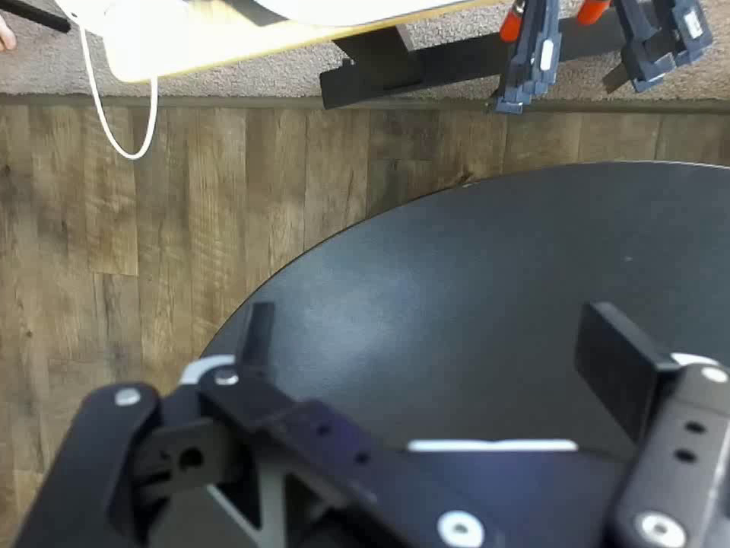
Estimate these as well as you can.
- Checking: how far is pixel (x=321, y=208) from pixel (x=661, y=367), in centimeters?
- 130.7 cm.
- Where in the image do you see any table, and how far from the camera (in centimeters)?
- (x=482, y=244), 56.3 cm
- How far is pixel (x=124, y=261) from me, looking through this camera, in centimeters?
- 157.0 cm.
